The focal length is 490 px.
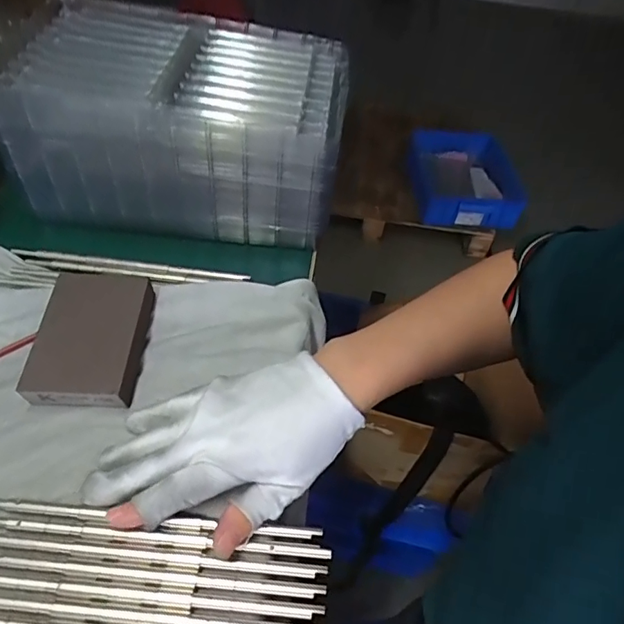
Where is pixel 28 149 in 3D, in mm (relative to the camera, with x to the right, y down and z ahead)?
(-235, -135, 406)

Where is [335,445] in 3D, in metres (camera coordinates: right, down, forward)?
(0.015, 0.083, 0.305)

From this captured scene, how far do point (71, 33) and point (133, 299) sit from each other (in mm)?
261

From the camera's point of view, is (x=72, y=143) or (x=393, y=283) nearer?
(x=72, y=143)

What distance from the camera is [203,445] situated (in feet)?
0.969

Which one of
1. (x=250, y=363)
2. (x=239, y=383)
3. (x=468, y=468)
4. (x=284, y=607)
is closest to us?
(x=284, y=607)

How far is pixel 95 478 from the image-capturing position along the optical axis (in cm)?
30.3

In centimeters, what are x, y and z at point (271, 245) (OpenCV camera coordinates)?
(-3.8, -6.2, 46.2)

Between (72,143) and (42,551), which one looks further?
(72,143)

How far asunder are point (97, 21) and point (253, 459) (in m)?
0.428

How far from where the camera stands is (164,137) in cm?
38.2

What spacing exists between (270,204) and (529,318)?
0.228 m

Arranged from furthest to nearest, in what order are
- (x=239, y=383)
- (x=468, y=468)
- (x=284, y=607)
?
(x=468, y=468) > (x=239, y=383) > (x=284, y=607)

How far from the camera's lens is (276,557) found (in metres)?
0.286

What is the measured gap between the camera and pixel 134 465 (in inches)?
11.77

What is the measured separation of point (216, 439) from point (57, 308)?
16.6 cm

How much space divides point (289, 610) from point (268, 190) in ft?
0.999

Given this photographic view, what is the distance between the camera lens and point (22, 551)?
281 mm

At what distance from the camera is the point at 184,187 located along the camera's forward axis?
16.49 inches

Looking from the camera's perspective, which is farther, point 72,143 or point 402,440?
point 402,440

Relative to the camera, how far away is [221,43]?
0.456 meters

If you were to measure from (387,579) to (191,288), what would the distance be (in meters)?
0.819

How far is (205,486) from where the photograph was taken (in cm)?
28.5
